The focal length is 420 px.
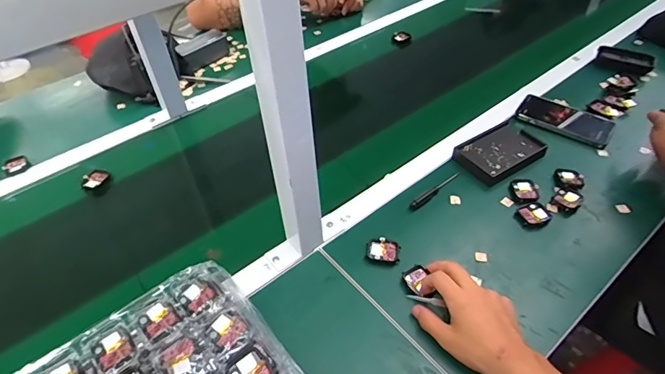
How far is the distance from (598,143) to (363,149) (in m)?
0.428

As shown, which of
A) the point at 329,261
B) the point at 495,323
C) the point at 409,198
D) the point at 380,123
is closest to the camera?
the point at 495,323

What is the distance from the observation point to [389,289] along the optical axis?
0.574m

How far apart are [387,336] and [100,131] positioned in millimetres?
747

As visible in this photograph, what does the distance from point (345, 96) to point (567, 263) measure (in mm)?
1145

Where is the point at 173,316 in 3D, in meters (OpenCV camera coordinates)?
(-0.177, 0.144, 0.471)

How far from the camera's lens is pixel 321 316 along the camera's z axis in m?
0.548

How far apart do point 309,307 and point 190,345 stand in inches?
6.39

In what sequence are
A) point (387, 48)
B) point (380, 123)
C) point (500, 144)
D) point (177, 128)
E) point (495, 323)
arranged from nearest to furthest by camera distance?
point (495, 323) → point (500, 144) → point (177, 128) → point (387, 48) → point (380, 123)

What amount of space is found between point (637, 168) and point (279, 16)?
0.711 meters

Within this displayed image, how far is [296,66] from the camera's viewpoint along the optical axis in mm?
406

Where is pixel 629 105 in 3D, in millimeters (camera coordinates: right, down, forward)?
(593, -162, 849)

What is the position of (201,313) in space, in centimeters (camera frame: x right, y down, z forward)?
(-14.4, 14.0, 46.8)

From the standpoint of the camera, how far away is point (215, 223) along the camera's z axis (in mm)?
1088

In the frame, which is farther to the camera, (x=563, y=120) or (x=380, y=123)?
(x=380, y=123)

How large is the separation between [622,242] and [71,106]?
43.22 inches

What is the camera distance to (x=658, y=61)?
100.7 cm

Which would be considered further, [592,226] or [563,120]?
[563,120]

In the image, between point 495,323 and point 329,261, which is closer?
point 495,323

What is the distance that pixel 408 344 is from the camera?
521 millimetres

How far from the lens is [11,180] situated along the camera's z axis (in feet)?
2.480

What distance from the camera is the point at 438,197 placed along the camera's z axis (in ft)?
2.242

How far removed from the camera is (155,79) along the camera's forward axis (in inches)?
31.93
